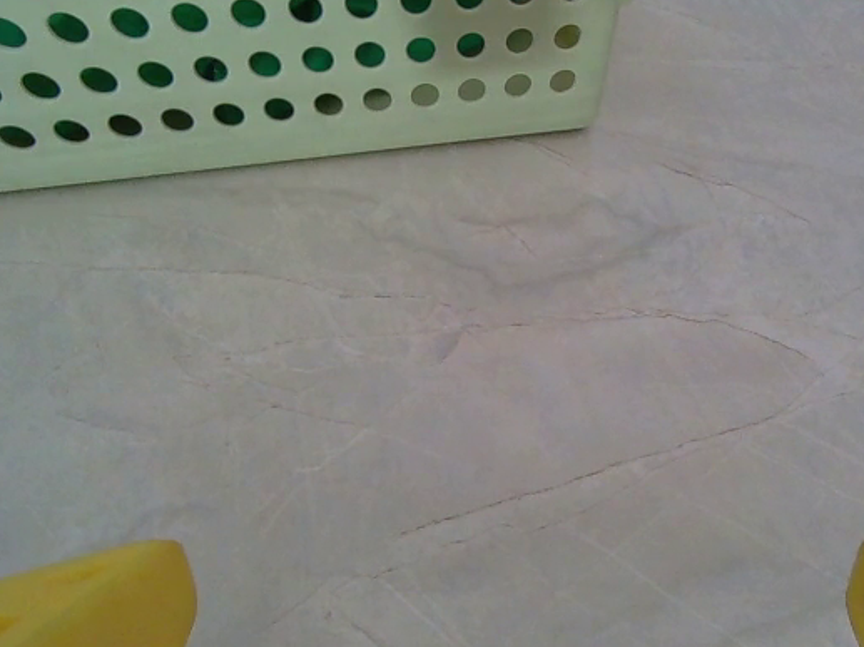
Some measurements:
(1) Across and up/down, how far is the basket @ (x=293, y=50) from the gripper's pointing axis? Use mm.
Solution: left by 59 / up by 63
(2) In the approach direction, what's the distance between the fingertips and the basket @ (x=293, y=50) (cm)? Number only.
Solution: 11.9
